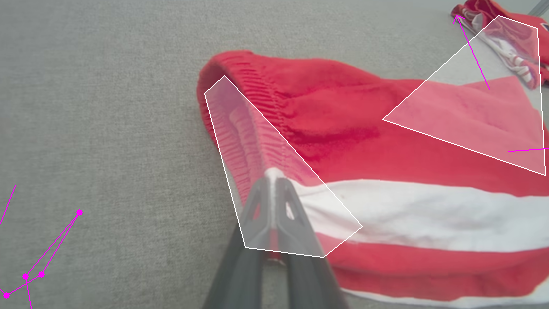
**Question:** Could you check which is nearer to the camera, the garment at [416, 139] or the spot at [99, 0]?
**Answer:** The garment at [416, 139]

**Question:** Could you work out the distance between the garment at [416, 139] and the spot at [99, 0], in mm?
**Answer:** 280 mm

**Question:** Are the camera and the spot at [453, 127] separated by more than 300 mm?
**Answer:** Nope

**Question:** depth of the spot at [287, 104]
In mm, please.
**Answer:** 130 mm

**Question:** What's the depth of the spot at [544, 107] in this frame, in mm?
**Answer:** 296 mm

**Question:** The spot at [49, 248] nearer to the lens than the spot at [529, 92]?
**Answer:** Yep

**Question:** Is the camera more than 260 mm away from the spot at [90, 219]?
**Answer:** Nope

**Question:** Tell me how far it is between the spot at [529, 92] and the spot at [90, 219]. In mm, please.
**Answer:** 453 mm

